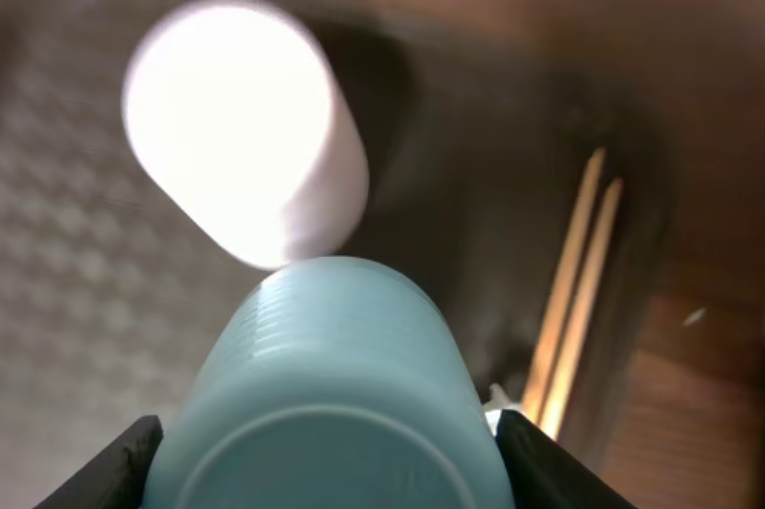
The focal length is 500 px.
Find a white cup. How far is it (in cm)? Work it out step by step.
Location: (237, 117)
Endpoints: (151, 176), (339, 92)
Size in the image = √((339 − 151)² + (176 − 92)²) = 206 px
True size ≈ 5.7 cm
Depth = focal length × true size ÷ size in the image = 500 × 5.7 ÷ 206 = 13.8 cm
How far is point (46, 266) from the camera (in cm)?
22.0
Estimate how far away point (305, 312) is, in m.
0.095
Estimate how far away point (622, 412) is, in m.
0.205
